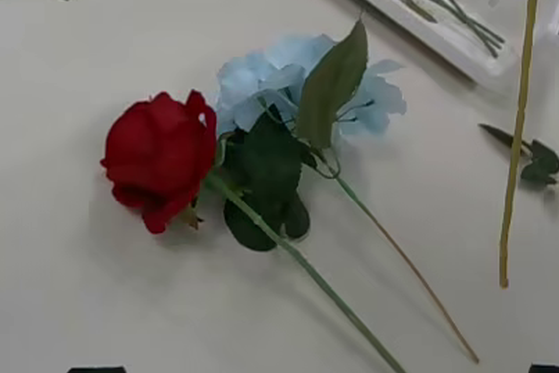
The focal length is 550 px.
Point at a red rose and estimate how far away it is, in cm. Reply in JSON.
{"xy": [160, 157], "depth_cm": 32.8}
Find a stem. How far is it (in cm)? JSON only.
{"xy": [218, 185], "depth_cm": 37.0}
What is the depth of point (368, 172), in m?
0.50
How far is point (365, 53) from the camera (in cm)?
40.2
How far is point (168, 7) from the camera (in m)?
0.54
